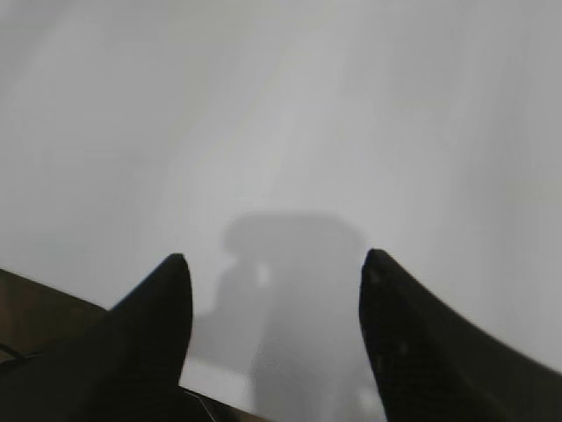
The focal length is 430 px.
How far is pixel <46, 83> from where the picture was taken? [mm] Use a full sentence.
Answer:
The distance between the lens and pixel <46, 83> is 306 mm.
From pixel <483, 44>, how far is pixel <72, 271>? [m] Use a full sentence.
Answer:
The actual distance between pixel <483, 44> and pixel <72, 271> is close to 0.313 m.
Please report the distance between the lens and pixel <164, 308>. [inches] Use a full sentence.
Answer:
Relative to the camera, pixel <164, 308> sits at a depth of 3.7 in.
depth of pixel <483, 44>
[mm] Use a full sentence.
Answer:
Measured from the camera, pixel <483, 44> is 311 mm away.
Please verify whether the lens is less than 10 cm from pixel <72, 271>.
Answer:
no
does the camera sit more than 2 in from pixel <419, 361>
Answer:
yes
